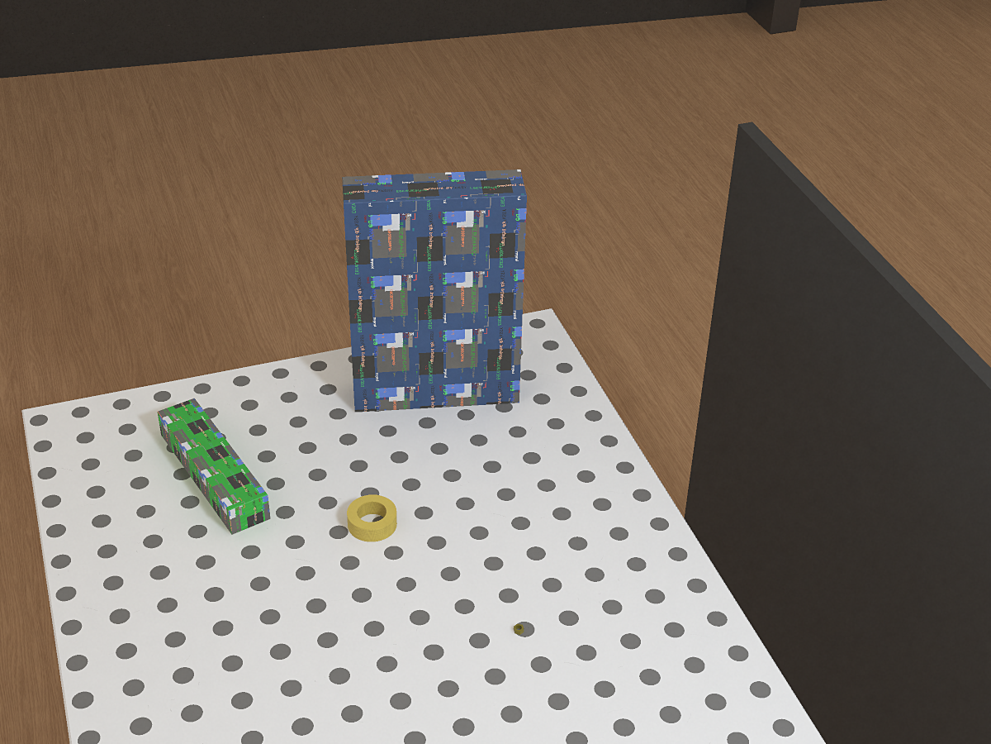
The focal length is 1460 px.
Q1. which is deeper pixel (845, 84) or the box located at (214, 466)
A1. pixel (845, 84)

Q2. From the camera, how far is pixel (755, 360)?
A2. 1.93 metres

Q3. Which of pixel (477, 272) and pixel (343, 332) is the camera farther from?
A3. pixel (343, 332)

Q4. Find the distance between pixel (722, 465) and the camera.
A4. 2.10 metres

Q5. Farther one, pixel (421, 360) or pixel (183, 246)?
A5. pixel (183, 246)

